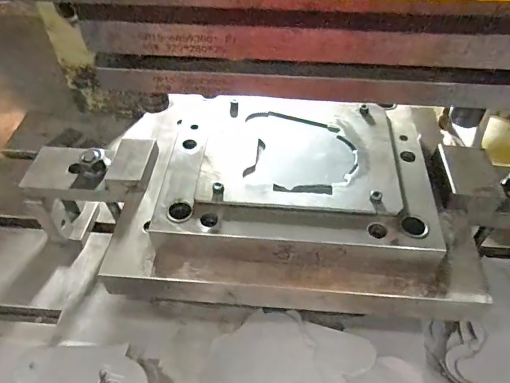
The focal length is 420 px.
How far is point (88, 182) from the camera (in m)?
0.588
